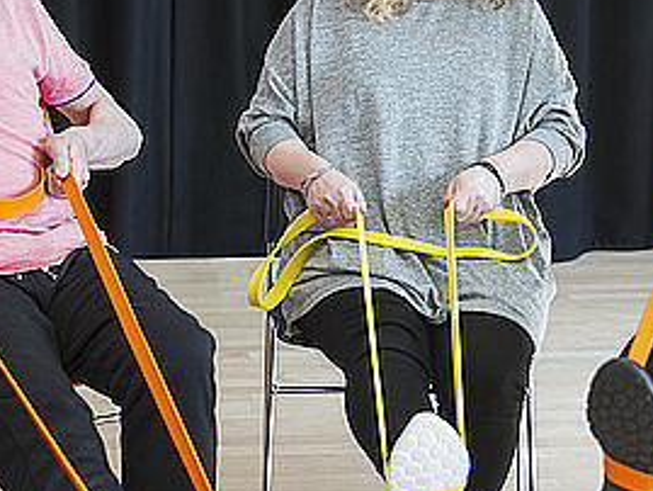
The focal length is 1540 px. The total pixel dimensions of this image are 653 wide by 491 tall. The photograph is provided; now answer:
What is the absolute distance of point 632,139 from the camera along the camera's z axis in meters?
5.02

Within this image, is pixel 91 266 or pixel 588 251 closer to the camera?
pixel 91 266

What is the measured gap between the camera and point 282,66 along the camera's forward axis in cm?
253

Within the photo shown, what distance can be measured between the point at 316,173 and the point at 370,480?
0.86 metres

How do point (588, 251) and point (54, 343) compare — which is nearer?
point (54, 343)

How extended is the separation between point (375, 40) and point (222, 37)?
2426mm

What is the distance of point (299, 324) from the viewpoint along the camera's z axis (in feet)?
7.98

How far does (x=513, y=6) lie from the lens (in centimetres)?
253

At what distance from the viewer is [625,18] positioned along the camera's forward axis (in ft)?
16.3

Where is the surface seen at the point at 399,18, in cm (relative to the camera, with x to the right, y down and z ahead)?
(12, -36, 250)

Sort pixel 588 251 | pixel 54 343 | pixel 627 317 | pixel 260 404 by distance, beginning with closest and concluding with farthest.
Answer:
pixel 54 343 < pixel 260 404 < pixel 627 317 < pixel 588 251

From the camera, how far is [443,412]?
2.32 meters

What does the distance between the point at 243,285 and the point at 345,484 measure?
169 centimetres

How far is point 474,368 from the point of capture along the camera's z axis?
227cm

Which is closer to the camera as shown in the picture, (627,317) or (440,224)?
(440,224)

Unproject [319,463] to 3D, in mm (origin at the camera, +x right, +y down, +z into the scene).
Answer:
(-15, 434, 3074)

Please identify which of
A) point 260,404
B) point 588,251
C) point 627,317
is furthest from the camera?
point 588,251

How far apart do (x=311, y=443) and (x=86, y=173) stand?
3.46 feet

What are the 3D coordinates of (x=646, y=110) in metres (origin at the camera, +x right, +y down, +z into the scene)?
(1.03, -0.43, 5.01)

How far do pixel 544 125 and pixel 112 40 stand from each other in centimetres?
257

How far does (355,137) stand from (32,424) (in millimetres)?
749

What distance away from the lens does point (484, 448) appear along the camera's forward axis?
2.24 m

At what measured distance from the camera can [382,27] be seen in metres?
2.49
